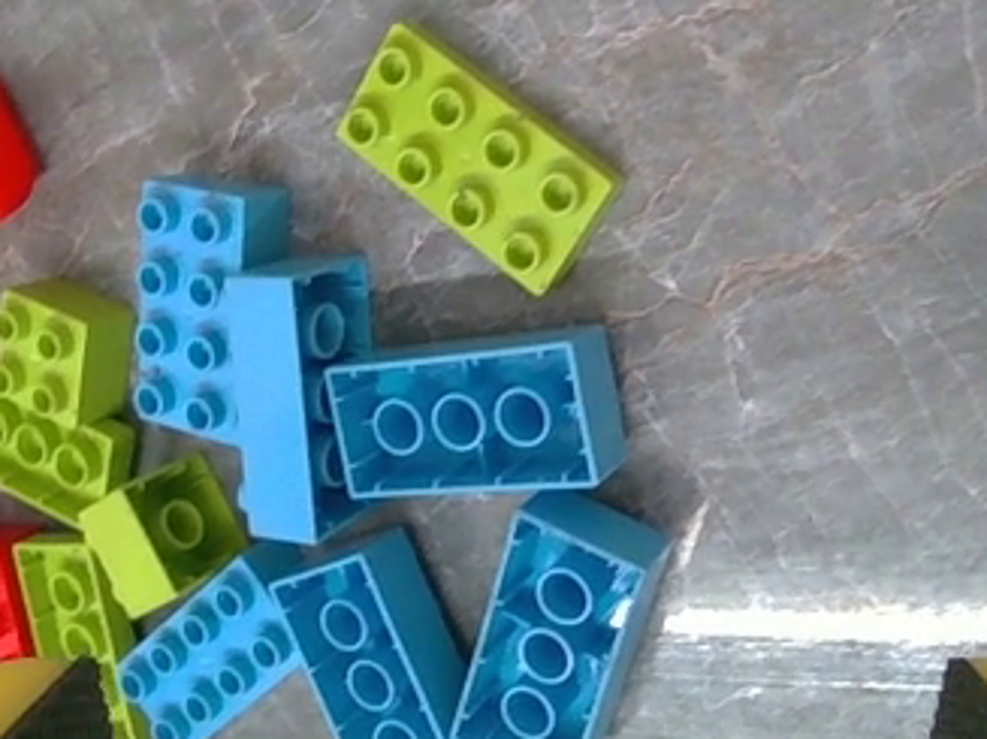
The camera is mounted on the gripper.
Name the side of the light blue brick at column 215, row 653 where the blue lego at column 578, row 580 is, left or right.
right

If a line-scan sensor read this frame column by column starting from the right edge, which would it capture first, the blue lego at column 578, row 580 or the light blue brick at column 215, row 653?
the blue lego

